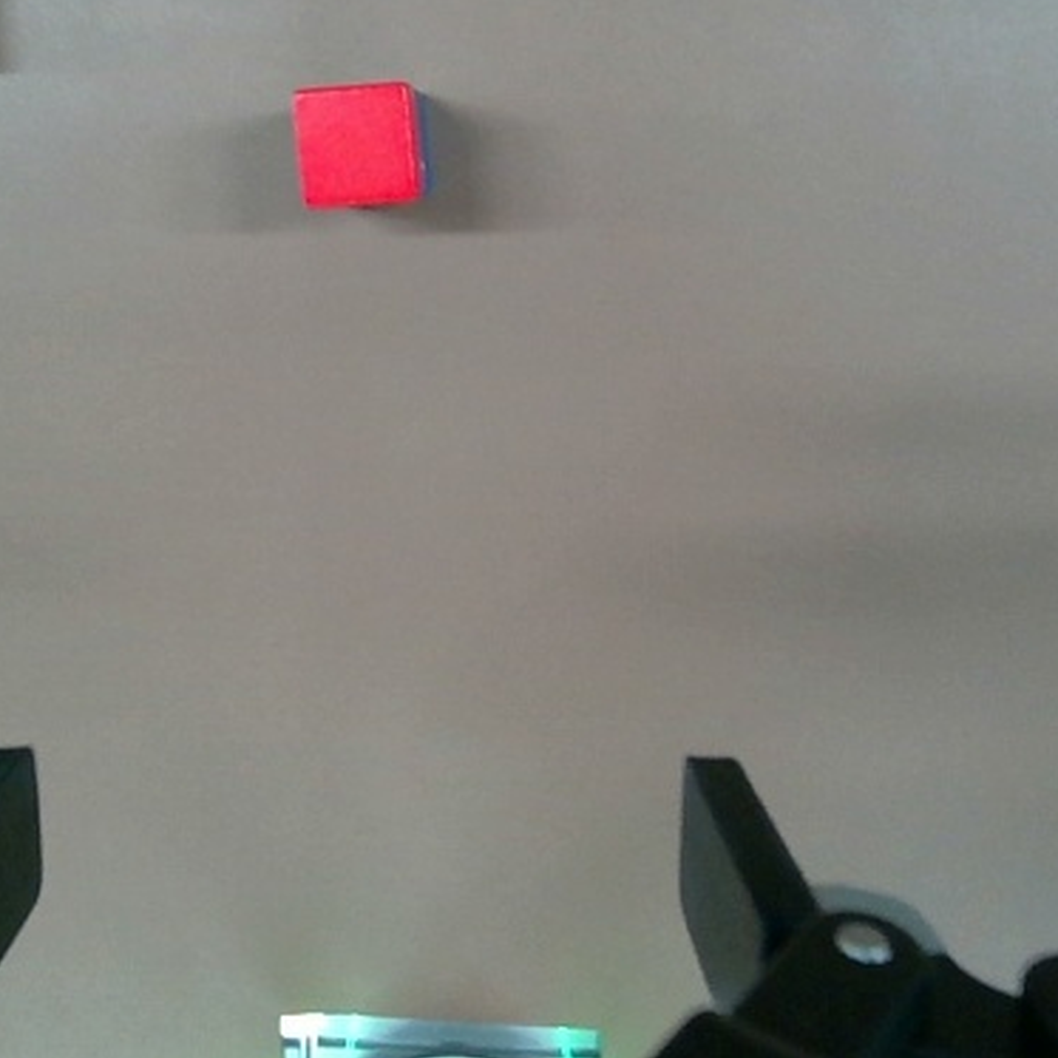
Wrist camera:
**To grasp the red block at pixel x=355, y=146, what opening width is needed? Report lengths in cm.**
5.3 cm.

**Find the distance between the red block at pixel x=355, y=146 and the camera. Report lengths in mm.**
457 mm.

